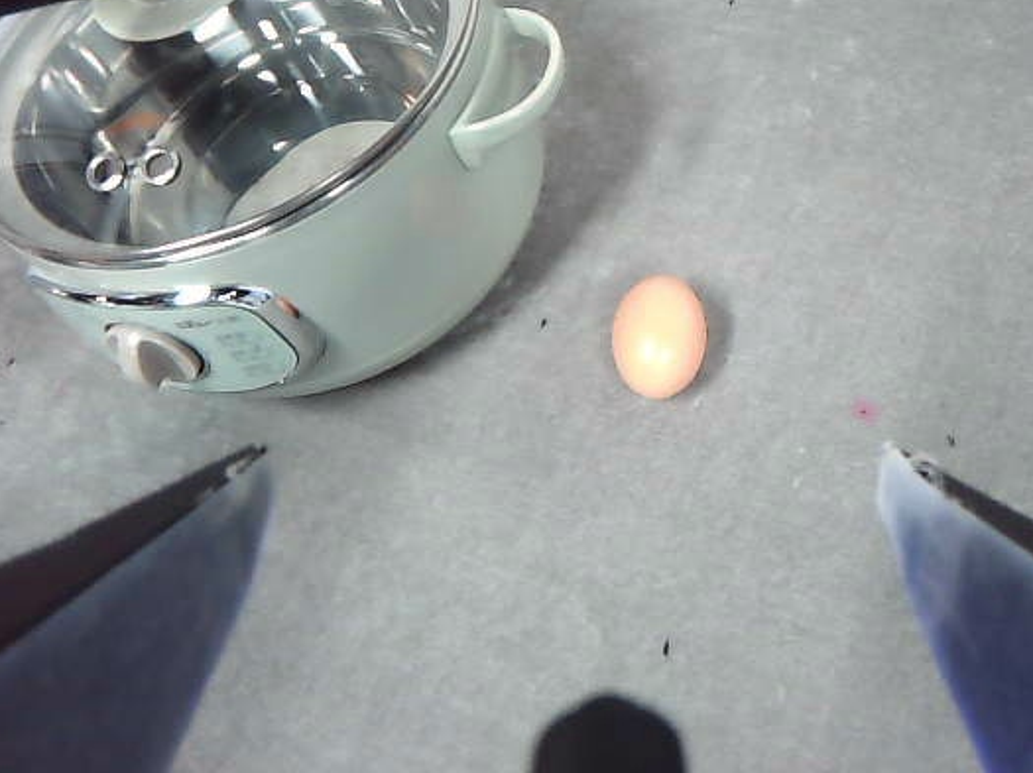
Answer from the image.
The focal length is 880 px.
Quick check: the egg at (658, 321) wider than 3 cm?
yes
